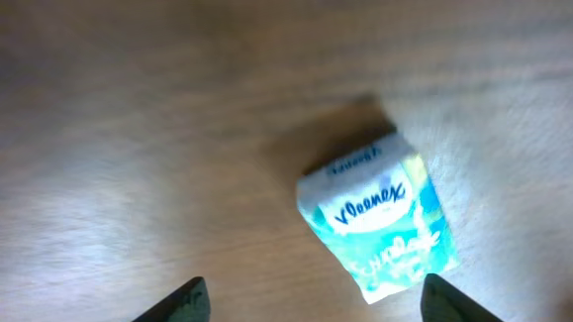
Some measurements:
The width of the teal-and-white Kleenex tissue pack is 5.1 centimeters.
